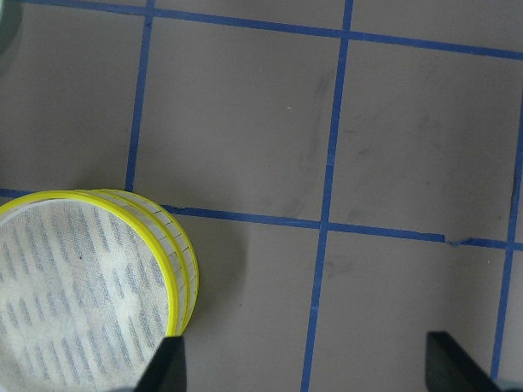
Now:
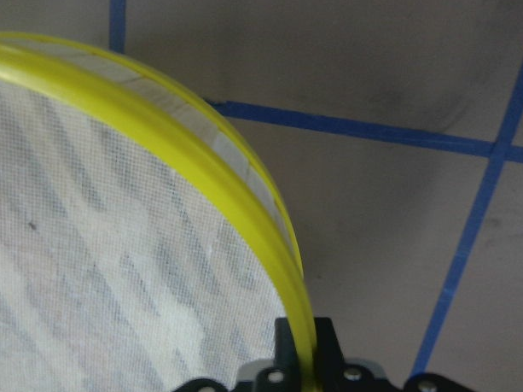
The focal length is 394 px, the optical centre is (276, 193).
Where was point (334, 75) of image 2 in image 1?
[238, 192]
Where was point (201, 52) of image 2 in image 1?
[173, 184]
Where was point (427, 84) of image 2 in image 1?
[282, 195]
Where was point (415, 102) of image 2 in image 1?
[279, 203]
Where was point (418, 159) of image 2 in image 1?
[284, 231]
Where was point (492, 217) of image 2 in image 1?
[327, 260]
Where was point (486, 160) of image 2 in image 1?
[318, 230]
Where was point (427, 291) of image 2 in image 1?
[302, 309]
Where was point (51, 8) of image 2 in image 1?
[97, 166]
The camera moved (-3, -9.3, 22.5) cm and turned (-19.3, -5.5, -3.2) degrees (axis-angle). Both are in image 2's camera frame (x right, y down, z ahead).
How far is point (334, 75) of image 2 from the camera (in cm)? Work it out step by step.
In image 1: (238, 192)
Lens distortion: small
With the camera's turn undone = (238, 192) rotated by (19.3, 5.5, 3.2) degrees = (279, 53)
Shift in x = 279 - 334 = -55 px
Pixels from centre = 279 - 276 = 3 px
Depth = (focal length * move right - pixels from centre * move ahead) / shift = (394 * (-3) - 3 * 22.5) / (-55) = (-1182 - 67.5) / (-55) = -1249.5 / (-55) = 22.7 cm
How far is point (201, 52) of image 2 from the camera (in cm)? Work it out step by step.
In image 1: (173, 184)
Lens distortion: small
With the camera's turn undone = (173, 184) rotated by (19.3, 5.5, 3.2) degrees = (212, 41)
Shift in x = 212 - 201 = 11 px
Pixels from centre = 212 - 276 = -64 px
Depth = (focal length * move right - pixels from centre * move ahead) / shift = (394 * (-3) - (-64) * 22.5) / 11 = (-1182 - (-1440)) / 11 = 258 / 11 = 23.5 cm
